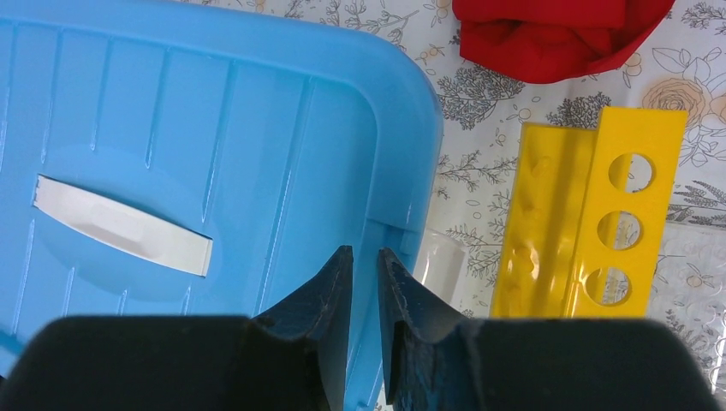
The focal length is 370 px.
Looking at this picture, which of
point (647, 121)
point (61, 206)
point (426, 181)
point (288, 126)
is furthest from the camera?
point (61, 206)

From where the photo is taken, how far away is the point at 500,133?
30.6 cm

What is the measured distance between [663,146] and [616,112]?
29 mm

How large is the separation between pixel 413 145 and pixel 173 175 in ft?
0.42

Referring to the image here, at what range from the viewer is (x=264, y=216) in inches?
7.04

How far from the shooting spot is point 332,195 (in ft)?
0.55

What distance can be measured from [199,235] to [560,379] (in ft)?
0.63

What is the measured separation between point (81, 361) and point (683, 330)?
35.3cm

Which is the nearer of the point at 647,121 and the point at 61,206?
the point at 647,121

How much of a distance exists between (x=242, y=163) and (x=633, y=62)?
0.29 metres

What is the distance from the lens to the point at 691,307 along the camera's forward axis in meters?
0.26

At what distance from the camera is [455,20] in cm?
31.6

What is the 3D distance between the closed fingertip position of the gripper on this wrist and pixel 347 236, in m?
0.02

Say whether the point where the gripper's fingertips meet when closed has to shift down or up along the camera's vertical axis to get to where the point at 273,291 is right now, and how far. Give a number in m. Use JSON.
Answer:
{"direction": "down", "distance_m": 0.022}

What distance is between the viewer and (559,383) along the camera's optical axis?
0.03 m

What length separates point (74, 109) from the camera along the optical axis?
21.0 centimetres

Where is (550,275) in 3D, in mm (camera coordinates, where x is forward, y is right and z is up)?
(282, 141, -50)

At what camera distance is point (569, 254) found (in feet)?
0.90

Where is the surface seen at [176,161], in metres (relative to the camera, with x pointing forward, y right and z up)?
(0.192, -0.099, 0.025)

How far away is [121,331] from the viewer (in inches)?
1.31

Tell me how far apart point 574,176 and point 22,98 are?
1.214 feet

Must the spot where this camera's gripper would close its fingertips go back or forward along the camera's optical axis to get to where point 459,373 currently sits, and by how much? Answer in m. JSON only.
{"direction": "back", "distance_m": 0.114}

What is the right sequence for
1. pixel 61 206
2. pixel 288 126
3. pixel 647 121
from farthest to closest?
1. pixel 61 206
2. pixel 647 121
3. pixel 288 126

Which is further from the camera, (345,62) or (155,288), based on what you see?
(155,288)

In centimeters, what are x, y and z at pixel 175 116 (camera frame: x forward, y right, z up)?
(18.9, -9.8, 4.8)

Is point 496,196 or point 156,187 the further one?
point 496,196

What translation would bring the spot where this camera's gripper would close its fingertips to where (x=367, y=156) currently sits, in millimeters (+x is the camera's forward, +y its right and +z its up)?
(11, 1, 41)
